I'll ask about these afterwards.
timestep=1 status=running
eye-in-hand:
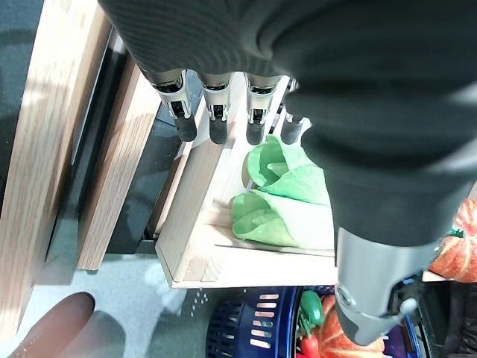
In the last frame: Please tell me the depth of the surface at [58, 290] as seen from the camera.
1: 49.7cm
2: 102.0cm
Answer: 1
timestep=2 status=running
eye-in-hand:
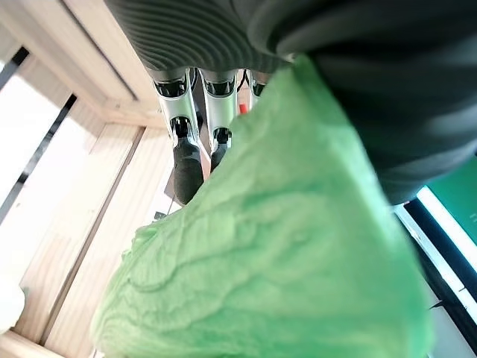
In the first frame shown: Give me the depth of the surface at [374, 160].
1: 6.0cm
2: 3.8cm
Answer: 1
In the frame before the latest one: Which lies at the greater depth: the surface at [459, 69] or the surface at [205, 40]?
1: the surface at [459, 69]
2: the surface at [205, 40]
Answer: 2
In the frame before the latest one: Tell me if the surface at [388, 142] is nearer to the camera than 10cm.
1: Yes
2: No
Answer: 1
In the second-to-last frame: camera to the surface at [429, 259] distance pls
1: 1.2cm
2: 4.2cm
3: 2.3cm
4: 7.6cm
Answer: 4
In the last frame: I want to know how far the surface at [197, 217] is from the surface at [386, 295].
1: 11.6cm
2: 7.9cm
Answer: 2
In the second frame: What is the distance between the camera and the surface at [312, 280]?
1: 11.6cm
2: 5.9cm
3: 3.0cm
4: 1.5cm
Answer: 2
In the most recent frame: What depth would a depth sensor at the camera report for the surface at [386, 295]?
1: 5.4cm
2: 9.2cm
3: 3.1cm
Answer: 1
